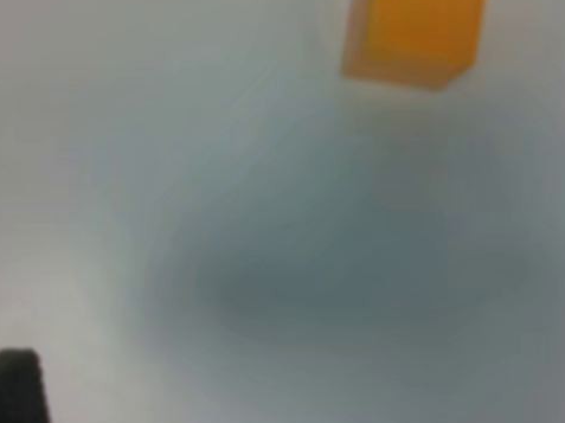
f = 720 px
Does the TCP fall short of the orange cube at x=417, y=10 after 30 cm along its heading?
No
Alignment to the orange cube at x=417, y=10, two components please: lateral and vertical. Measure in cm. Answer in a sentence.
The gripper is lined up with the orange cube at x=417, y=10 once it moves 4.0 cm right and 3.9 cm up.
